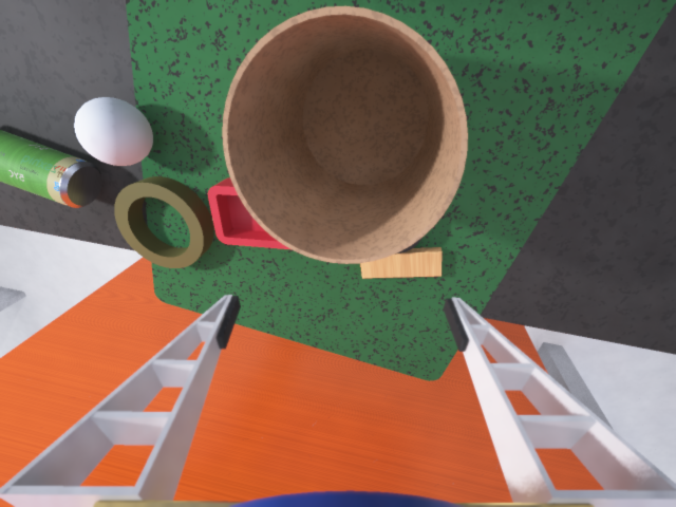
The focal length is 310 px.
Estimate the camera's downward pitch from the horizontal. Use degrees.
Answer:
59°
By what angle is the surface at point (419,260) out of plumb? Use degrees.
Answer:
90°
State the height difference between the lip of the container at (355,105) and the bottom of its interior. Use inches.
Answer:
6 inches
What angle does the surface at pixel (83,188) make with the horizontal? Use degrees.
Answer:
90°
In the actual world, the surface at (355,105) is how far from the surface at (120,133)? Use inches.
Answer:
8 inches
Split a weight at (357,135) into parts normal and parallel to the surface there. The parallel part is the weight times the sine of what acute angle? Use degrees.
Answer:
0°
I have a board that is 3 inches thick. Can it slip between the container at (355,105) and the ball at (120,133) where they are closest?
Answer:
yes
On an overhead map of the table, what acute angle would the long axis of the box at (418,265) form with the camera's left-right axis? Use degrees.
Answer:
8°
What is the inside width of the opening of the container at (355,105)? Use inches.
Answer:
5 inches
